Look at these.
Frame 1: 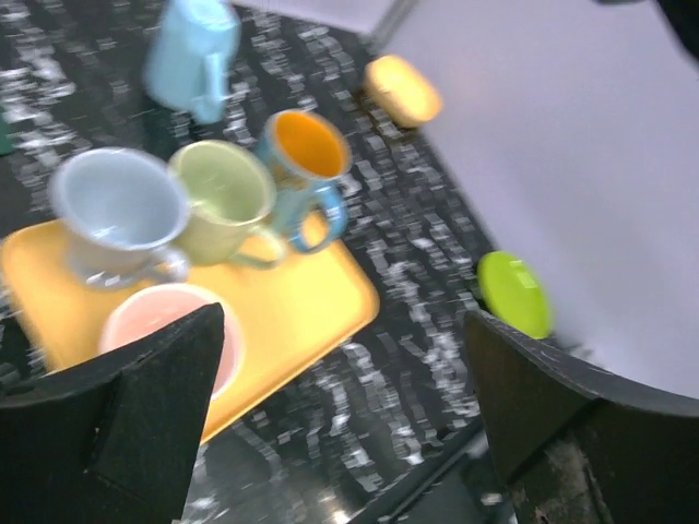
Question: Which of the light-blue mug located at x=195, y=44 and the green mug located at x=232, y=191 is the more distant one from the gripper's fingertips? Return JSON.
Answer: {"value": "light-blue mug"}

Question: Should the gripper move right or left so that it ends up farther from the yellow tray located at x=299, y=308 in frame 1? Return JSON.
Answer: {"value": "right"}

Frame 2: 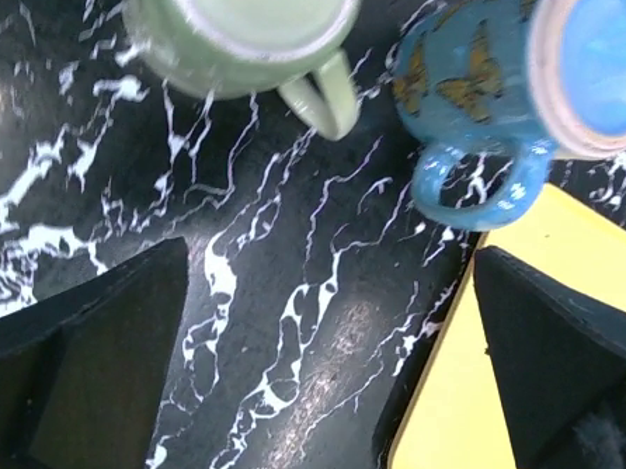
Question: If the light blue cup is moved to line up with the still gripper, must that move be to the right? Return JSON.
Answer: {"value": false}

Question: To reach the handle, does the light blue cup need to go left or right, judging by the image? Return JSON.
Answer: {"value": "left"}

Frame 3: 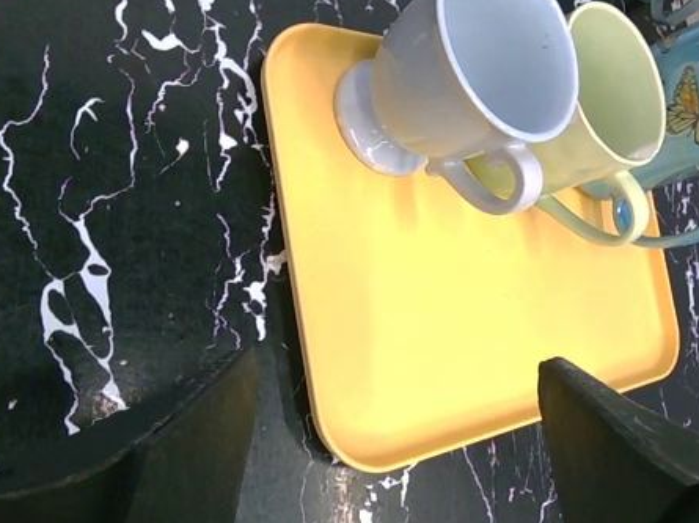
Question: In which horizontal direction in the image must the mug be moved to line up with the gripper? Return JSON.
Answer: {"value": "left"}

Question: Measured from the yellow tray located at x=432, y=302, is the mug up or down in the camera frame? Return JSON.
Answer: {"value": "up"}

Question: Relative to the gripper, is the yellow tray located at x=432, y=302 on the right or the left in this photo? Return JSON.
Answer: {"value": "right"}

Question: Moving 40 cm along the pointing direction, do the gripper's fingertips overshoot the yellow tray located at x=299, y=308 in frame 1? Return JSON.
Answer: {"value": true}

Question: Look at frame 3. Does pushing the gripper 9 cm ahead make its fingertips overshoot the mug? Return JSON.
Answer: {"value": false}

